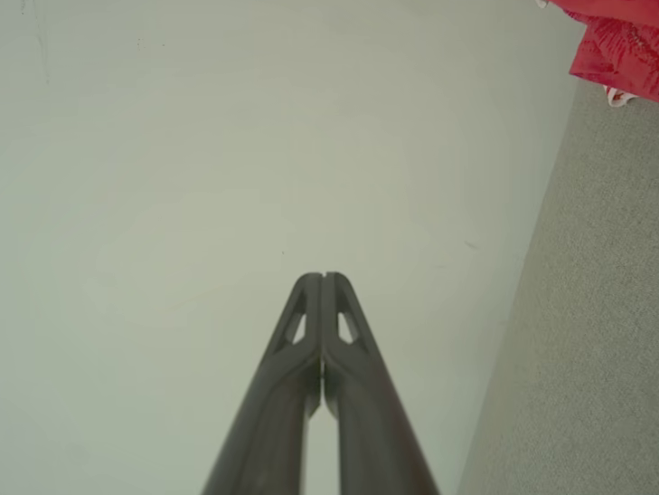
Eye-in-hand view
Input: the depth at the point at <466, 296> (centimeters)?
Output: 58.5 centimeters
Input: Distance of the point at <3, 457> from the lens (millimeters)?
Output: 772 millimeters
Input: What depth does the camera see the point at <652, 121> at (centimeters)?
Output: 23.8 centimeters
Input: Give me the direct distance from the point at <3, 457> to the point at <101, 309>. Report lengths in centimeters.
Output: 41.3 centimeters
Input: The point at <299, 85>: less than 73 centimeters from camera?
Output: yep
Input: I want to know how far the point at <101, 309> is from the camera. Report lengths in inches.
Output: 24.2 inches
